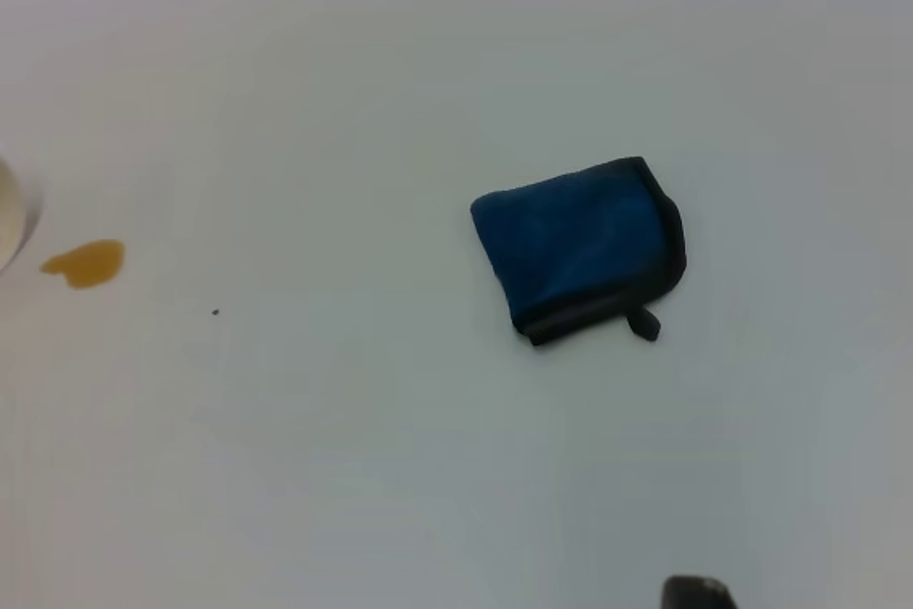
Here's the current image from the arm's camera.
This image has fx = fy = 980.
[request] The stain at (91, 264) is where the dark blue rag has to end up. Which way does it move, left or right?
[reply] left
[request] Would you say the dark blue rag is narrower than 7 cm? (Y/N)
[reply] N.
